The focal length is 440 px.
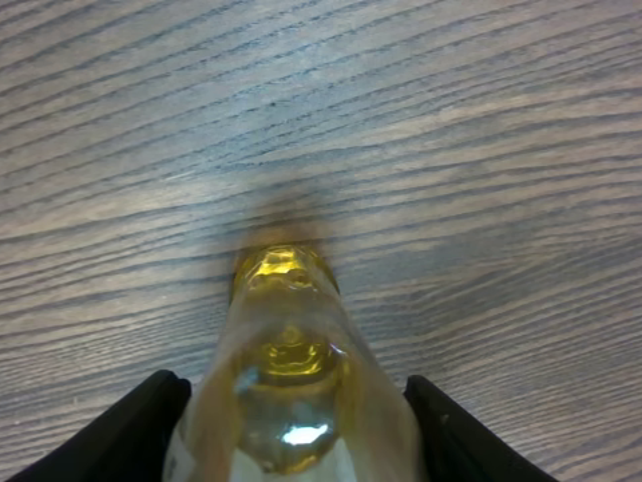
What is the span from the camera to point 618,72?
0.19m

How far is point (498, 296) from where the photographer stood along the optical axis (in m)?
0.20

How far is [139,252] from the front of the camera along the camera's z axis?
17.9 cm

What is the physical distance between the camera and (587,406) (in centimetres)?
20.7

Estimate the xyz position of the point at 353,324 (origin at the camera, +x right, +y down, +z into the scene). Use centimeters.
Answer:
(1.4, 3.6, 18.9)

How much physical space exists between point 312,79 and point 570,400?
0.18 metres

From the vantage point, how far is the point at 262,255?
183 mm

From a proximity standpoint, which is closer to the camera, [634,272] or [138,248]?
[138,248]

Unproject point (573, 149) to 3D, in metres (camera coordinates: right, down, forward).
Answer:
(0.106, -0.039, 0.190)

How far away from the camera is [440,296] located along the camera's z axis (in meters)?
0.19

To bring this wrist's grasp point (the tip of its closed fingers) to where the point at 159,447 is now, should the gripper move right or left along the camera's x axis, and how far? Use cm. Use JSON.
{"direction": "left", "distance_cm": 2.3}

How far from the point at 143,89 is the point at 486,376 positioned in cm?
19.3

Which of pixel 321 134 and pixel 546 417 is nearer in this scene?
pixel 321 134

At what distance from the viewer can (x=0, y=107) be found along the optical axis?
16.6 centimetres

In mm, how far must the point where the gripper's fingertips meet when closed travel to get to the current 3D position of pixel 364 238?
102

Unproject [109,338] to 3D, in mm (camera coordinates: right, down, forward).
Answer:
(-92, 42, 182)

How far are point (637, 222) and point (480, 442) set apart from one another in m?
0.18

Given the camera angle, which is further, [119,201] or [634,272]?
[634,272]

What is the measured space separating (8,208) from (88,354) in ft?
0.23

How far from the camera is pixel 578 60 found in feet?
0.61

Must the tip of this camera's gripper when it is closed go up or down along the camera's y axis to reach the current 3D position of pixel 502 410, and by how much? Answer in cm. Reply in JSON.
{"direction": "down", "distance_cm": 4.4}

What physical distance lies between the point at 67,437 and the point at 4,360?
4.4 centimetres

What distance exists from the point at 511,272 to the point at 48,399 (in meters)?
0.21

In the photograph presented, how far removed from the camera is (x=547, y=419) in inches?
8.12

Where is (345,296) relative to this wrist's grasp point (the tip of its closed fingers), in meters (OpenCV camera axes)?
(0.018, -0.010, 0.094)
